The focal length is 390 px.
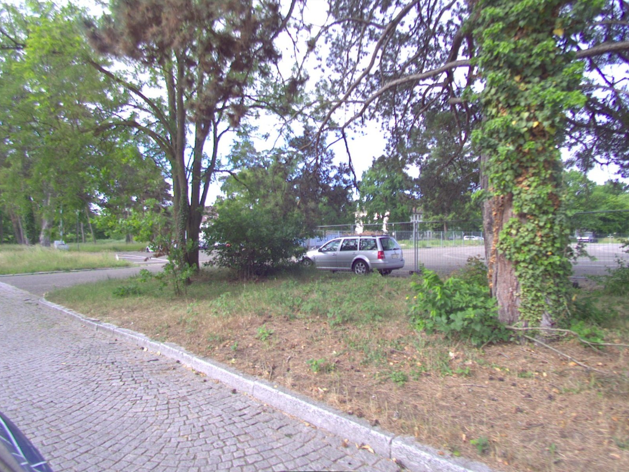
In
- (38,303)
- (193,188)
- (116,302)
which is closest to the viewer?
(116,302)

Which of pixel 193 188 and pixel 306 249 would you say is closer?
pixel 193 188

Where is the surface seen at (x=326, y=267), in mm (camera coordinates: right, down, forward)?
(464, 1138, 14485)

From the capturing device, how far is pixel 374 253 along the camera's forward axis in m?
13.3

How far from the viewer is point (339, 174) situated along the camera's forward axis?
454 inches

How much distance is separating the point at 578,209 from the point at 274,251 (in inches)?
413

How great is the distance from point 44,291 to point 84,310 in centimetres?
595

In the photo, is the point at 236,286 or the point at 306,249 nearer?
the point at 236,286

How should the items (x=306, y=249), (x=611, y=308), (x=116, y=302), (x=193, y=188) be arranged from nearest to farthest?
(x=611, y=308) → (x=116, y=302) → (x=193, y=188) → (x=306, y=249)

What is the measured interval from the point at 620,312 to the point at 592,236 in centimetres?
113

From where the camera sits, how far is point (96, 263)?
73.7 ft

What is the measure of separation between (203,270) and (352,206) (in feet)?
17.1

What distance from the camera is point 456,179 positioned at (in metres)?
14.1

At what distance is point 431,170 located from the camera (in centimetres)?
1494

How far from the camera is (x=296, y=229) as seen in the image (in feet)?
37.4

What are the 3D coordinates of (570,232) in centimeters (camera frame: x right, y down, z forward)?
(253, -4, 387)

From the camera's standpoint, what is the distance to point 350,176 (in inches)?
457

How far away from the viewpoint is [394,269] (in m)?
13.3

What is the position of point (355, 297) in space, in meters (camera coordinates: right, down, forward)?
(0.85, 1.24, 8.19)

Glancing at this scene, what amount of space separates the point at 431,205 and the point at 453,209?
730 mm

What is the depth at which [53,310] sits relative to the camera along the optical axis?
889 centimetres

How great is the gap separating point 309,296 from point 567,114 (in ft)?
19.3

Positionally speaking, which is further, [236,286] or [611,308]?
[236,286]
